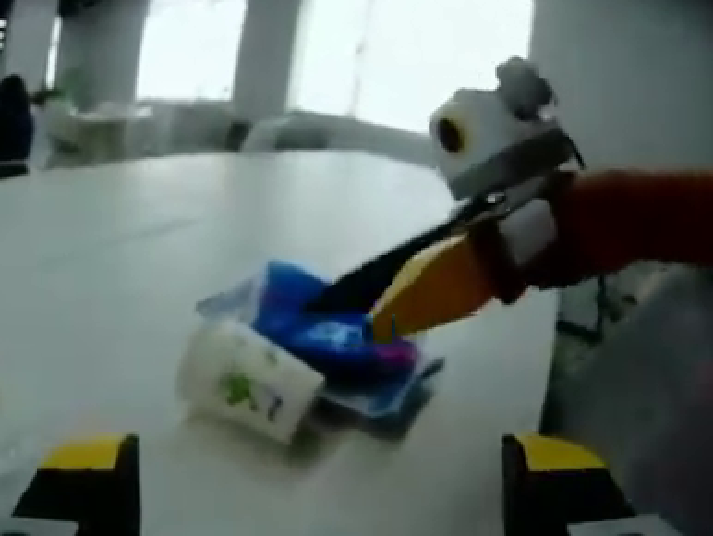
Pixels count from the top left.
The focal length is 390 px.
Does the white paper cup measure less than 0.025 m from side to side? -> no
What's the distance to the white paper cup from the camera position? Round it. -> 0.23 m
